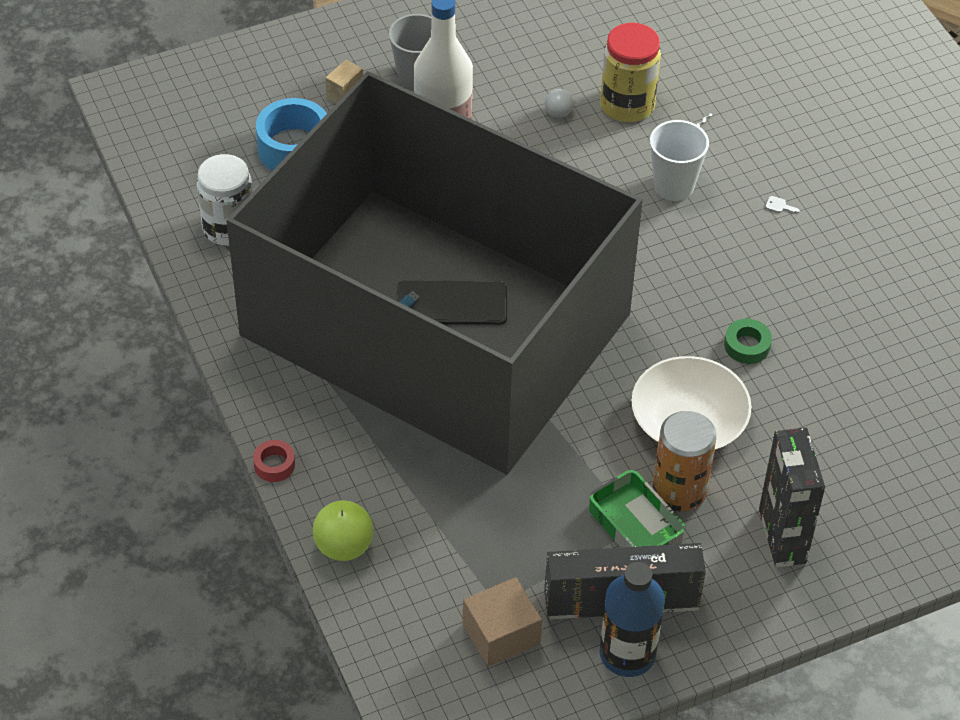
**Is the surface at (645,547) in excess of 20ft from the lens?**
No.

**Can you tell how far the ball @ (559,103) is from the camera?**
Around 9.8ft.

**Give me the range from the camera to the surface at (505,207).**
Around 9.2ft.

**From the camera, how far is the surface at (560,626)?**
Around 8.3ft.

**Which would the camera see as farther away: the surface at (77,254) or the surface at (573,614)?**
The surface at (77,254).

